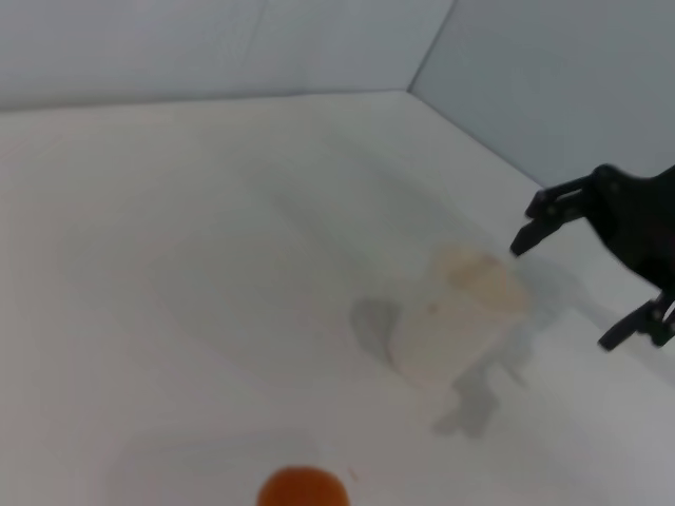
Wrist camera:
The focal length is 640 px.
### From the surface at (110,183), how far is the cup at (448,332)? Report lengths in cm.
About 25.0 centimeters

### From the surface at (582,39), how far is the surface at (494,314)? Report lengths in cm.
About 57.4 centimeters

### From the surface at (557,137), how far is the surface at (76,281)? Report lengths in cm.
About 69.3 centimeters

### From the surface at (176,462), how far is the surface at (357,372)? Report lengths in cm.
About 14.2 centimeters

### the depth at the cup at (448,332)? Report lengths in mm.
About 402 millimeters

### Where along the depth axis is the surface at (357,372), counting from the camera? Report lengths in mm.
About 414 millimeters

